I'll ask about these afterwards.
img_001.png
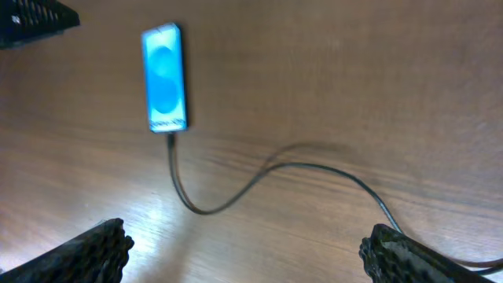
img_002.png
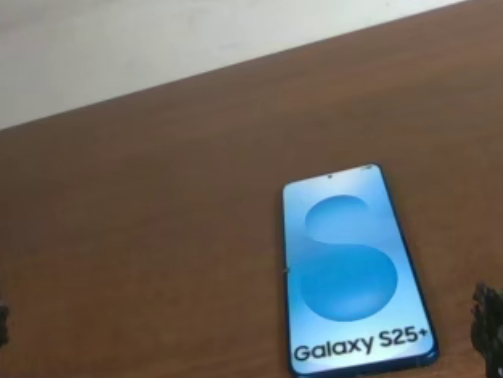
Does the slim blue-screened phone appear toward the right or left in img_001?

left

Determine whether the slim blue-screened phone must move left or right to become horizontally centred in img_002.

left

